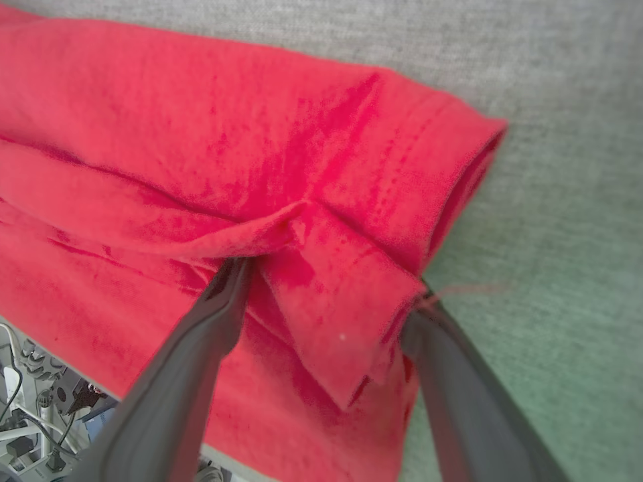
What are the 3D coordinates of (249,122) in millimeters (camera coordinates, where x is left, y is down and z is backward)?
(20, -32, -88)

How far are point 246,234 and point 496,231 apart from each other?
0.207 ft

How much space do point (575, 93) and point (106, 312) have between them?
6.90 inches

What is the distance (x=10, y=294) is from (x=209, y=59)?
0.166m

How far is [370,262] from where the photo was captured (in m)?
0.077

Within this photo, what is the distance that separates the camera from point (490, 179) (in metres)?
0.076

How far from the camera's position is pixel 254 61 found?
8.5cm

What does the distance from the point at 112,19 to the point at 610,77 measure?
14.3 centimetres

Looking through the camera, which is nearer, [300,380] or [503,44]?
[503,44]

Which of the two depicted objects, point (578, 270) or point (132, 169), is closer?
point (578, 270)

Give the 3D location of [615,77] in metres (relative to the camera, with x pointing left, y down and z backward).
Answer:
(-0.060, -0.033, -0.065)

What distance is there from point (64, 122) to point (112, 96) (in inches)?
1.00

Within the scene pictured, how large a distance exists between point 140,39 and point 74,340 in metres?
0.133

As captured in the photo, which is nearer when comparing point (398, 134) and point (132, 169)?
point (398, 134)

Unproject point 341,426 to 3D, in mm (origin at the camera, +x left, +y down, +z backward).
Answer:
(-6, 57, -101)

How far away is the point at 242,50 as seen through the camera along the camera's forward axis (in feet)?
0.284

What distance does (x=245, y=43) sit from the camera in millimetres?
88

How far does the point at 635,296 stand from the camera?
0.234 feet

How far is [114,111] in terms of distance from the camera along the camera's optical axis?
100 mm

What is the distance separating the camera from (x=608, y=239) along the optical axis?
2.79 inches

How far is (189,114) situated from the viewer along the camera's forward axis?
0.093m
